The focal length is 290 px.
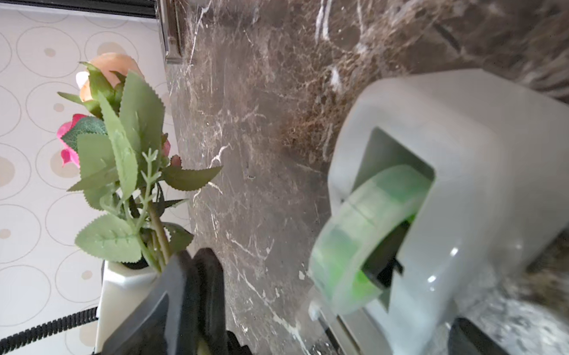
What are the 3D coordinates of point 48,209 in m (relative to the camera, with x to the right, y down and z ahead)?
(-0.479, 0.061, 0.634)

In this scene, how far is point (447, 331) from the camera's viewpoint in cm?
9.9

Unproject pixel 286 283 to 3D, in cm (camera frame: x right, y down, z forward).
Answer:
(0.3, 8.9, 26.7)

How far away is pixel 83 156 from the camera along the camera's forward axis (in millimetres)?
218

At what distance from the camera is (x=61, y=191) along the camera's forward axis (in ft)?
2.12

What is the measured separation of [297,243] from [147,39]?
28.20 inches

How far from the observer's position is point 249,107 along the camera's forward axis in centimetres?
28.3

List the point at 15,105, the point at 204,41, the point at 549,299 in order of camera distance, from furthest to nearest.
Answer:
the point at 15,105
the point at 204,41
the point at 549,299

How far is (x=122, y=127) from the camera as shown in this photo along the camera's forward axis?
16.2 centimetres

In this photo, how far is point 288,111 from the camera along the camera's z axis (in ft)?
0.72

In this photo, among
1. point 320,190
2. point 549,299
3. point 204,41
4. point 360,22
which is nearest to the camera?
point 549,299

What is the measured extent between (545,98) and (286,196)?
0.597 ft

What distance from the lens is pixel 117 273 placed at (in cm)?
18.6

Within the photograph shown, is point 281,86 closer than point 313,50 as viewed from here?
No

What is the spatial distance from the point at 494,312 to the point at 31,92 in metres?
0.83

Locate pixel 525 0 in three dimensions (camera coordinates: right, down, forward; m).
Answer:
(0.074, -0.051, 0.082)

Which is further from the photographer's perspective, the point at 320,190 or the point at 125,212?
the point at 320,190

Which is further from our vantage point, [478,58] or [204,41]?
[204,41]

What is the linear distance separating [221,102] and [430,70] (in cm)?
28.2

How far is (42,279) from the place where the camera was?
62.3 centimetres

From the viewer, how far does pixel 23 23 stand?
63.6cm

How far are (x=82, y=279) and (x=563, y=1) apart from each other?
80.2cm

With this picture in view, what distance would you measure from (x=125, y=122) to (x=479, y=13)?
17.0cm
